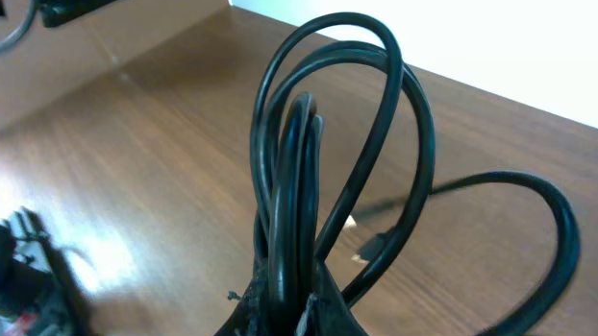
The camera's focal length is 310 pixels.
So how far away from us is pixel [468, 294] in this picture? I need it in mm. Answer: Somewhere near 376mm.
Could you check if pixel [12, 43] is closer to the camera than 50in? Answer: yes
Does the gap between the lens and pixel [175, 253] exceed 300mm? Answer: yes
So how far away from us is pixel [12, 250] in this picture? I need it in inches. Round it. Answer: The camera is 15in from pixel [12, 250].
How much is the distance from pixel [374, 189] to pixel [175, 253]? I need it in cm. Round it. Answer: They're about 32cm apart.
